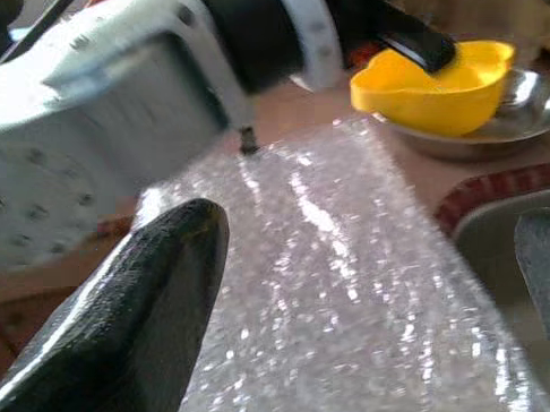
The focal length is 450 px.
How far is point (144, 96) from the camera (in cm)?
13.8
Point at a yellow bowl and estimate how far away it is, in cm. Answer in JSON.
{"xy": [454, 102], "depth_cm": 32.1}
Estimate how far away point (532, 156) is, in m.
0.350
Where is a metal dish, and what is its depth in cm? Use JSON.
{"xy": [532, 108], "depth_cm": 37.1}
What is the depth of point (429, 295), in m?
0.212
